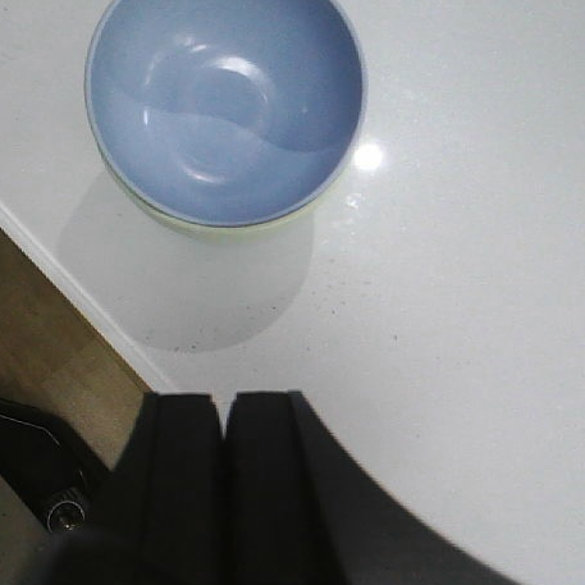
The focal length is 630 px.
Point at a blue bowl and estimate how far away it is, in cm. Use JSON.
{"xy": [223, 81], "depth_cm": 35.7}
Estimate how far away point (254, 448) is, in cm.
9.5
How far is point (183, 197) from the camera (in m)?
0.34
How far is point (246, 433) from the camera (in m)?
0.10
